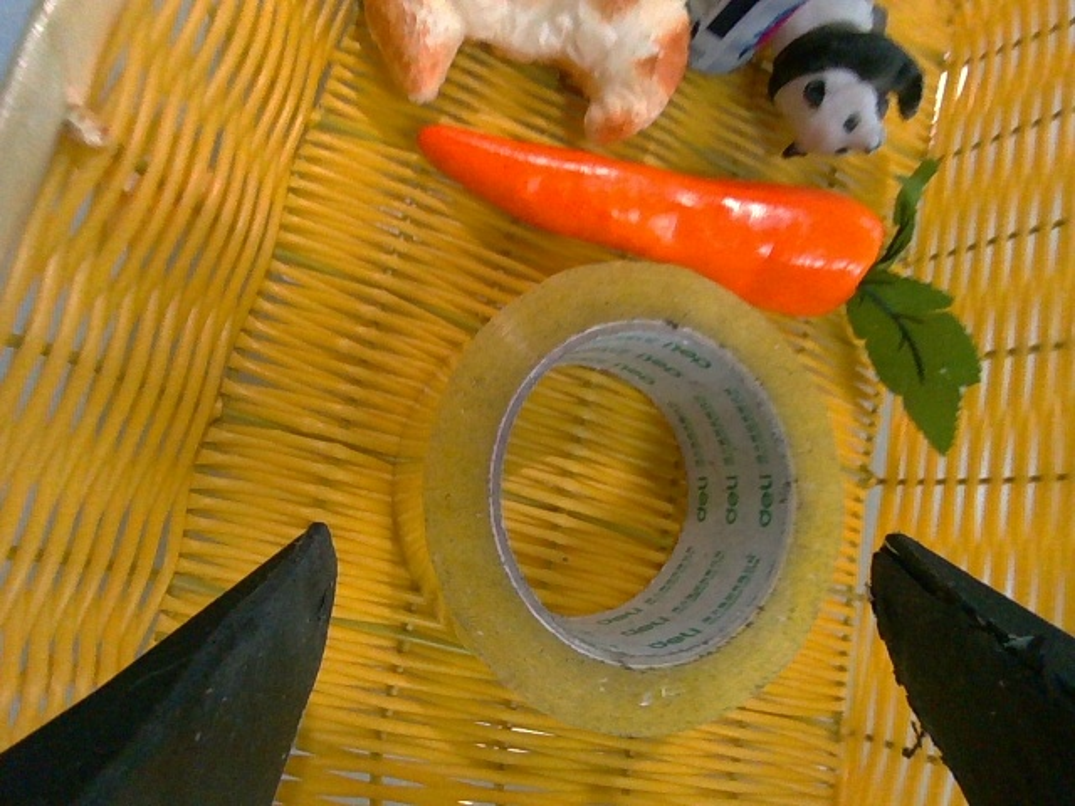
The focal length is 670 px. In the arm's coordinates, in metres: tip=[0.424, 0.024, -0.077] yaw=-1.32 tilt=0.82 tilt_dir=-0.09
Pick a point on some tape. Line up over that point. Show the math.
Tape: pixel (450, 502)
Going straight down, the gripper lands at: (506, 556)
Gap right in the picture ≈ -0.013 m
Gap up in the picture ≈ 0.011 m
Picture right, in the arm's axes = (cos(yaw), sin(yaw)) = (cos(-1.32), sin(-1.32)) = (0.248, -0.969)
Picture up, in the arm's axes = (-sin(yaw), cos(yaw)) = (0.969, 0.248)
Move = gap right × picture right + gap up × picture up = -0.013 × (0.248, -0.969) + 0.011 × (0.969, 0.248) = (0.007, 0.015) m
New position = tip + move = (0.424, 0.024) + (0.007, 0.015) = (0.431, 0.039) m
Length of the move = √(0.007² + 0.015²) = 0.017 m
Already lined up (within 0.02 m)? 0.017 < 0.02, so yes
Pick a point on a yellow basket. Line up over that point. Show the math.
Yellow basket: pixel (167, 336)
Going straight down, the gripper lands at: (506, 556)
Gap right in the picture ≈ -0.073 m
Gap up in the picture ≈ 0.047 m
Picture right, in the arm's axes = (cos(yaw), sin(yaw)) = (cos(-1.32), sin(-1.32)) = (0.248, -0.969)
Picture up, in the arm's axes = (-sin(yaw), cos(yaw)) = (0.969, 0.248)
Move = gap right × picture right + gap up × picture up = -0.073 × (0.248, -0.969) + 0.047 × (0.969, 0.248) = (0.027, 0.082) m
New position = tip + move = (0.424, 0.024) + (0.027, 0.082) = (0.451, 0.106) m
Length of the move = √(0.027² + 0.082²) = 0.086 m
Already lined up (within 0.02 m)? 0.086 ≥ 0.02, so no
